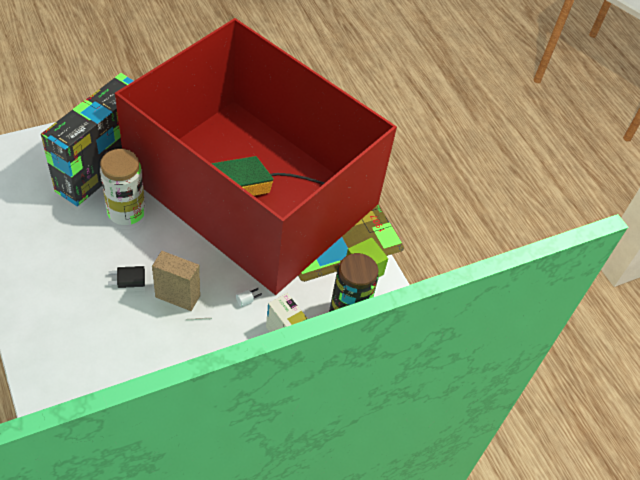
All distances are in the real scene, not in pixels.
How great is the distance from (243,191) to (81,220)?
0.385 meters

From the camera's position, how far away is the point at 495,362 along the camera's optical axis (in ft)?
3.749

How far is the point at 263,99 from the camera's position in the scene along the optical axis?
171.8 cm

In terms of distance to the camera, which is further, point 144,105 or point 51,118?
point 51,118

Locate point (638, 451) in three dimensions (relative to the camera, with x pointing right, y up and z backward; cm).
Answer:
(83.5, -55.4, -221.2)

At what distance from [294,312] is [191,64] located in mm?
531

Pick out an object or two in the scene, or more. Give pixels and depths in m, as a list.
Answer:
- plug [246, 297]: 1.488 m

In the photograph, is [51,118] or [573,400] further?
[51,118]

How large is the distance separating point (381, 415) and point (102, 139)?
0.771 meters

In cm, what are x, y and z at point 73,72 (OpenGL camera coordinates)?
(-83.0, 56.4, -284.2)

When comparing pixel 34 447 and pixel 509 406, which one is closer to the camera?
pixel 34 447

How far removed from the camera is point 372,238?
155.1 cm

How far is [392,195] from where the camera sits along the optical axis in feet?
8.705

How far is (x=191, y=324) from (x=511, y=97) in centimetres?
186.8

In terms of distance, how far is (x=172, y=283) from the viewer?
143.5 cm

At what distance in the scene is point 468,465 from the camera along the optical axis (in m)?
1.526

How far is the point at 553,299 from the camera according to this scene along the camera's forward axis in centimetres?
104.8

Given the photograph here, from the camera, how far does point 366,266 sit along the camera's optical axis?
1.397m
